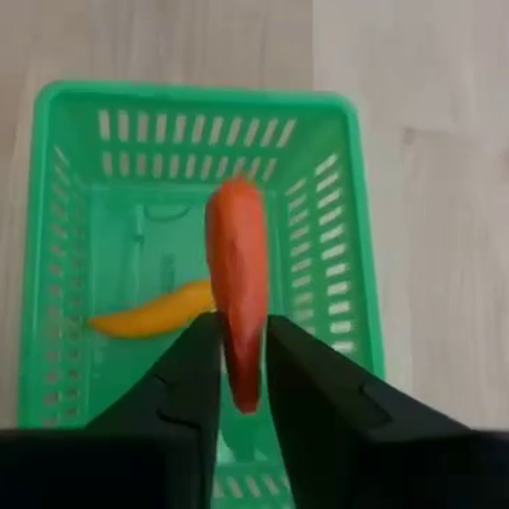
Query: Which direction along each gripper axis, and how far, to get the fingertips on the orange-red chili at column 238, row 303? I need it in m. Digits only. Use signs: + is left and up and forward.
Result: 0.003, 0.010, -0.003
